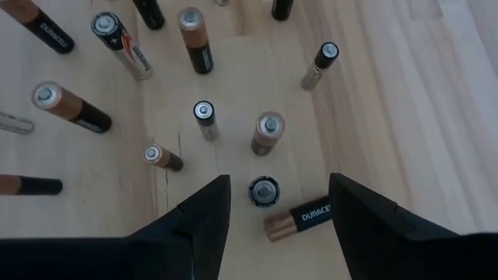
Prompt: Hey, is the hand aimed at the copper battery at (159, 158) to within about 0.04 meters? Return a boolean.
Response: false

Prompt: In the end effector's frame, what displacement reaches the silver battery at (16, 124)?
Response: Move 0.151 meters left, 0.013 meters up and 0.048 meters forward.

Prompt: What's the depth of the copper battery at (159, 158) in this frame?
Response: Approximately 0.118 meters.

